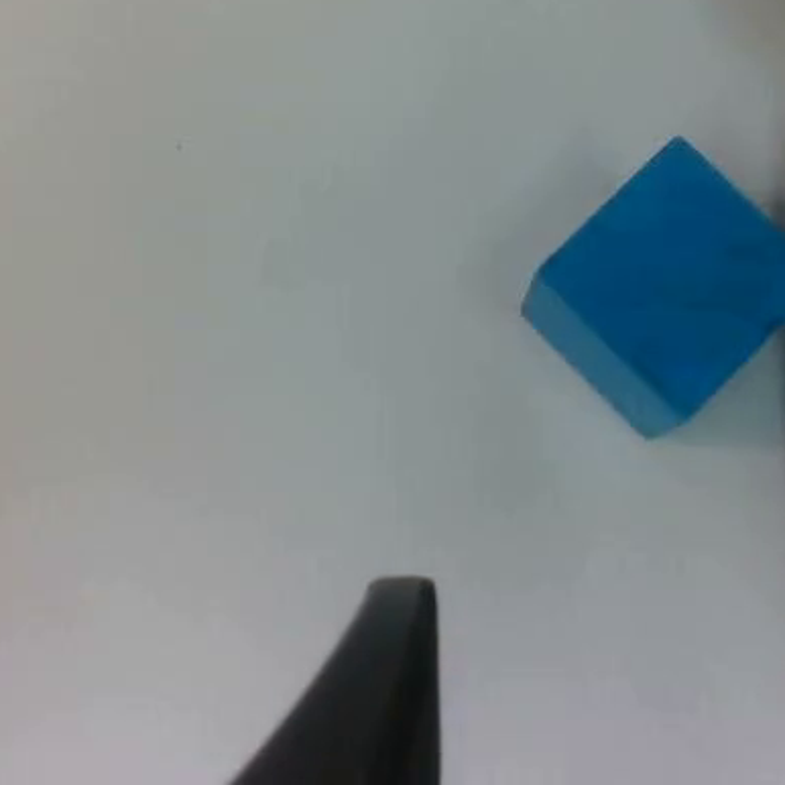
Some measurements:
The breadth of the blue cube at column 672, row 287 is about six centimetres.
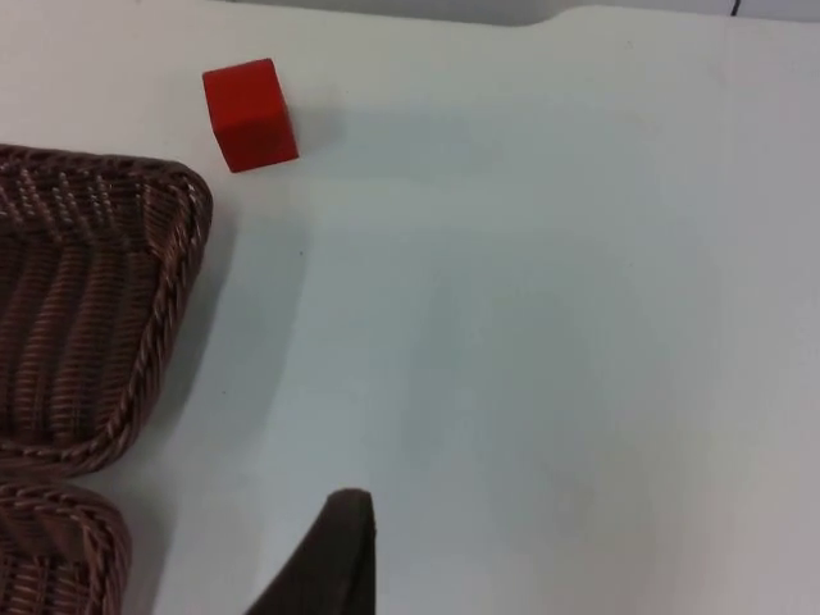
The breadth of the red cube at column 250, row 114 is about five centimetres.
